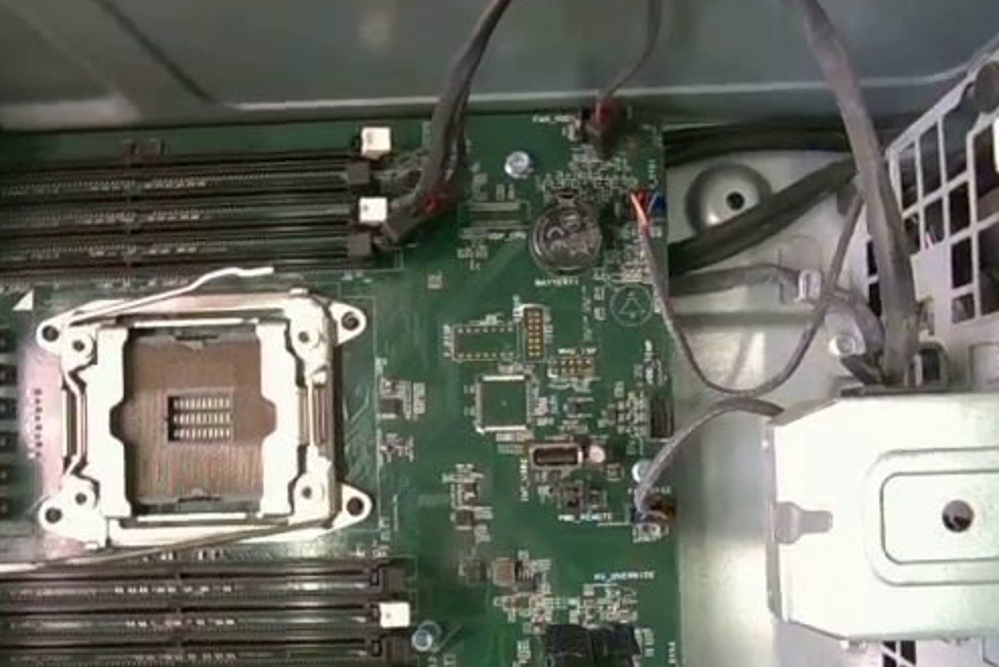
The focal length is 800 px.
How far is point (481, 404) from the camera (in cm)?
24.3
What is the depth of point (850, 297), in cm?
24.6
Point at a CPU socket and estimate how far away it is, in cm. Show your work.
Pixel: (201, 408)
Edge pixels: (65, 422), (336, 414)
Span in the image = sqrt((336 - 65)^2 + (422 - 414)^2) = 271 px
True span ≈ 8.4 cm
Distance from the camera = focal length * true span / span in the image = 800 * 8.4 / 271 = 24.8 cm
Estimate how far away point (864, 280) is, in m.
0.25
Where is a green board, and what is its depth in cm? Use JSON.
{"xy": [489, 357], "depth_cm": 24.3}
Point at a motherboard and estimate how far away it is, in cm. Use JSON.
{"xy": [258, 483], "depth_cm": 24.0}
